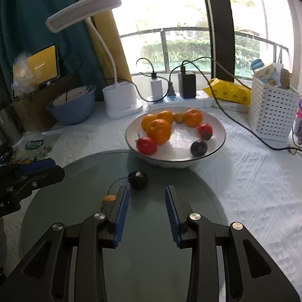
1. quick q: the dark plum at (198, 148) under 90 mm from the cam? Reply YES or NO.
NO
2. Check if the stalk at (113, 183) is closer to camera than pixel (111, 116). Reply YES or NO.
YES
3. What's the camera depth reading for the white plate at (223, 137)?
210 mm
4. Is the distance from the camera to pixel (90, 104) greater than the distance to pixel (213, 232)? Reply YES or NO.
YES
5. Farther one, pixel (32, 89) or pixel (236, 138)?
pixel (32, 89)
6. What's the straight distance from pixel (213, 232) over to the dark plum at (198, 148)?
152 mm
